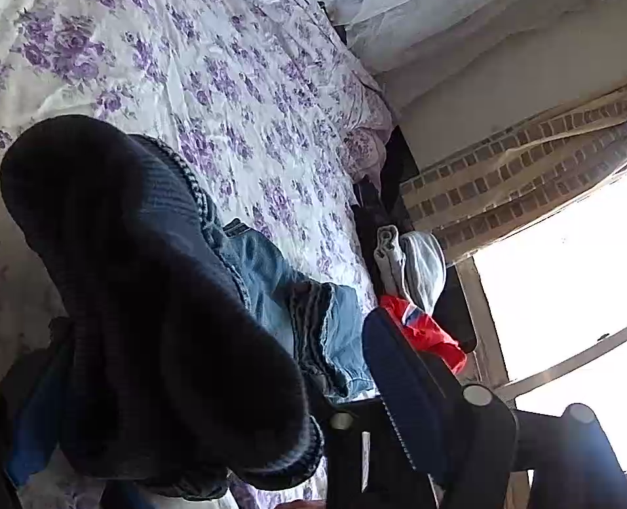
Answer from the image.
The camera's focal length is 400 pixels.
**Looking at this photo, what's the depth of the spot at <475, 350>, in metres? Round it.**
1.23 m

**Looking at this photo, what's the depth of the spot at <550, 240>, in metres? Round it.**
1.22 m

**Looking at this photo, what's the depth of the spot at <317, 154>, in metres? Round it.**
0.73 m

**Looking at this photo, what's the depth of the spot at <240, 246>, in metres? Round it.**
0.30 m

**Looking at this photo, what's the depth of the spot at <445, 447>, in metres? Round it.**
0.08 m

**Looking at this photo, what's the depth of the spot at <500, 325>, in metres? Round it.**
1.27 m

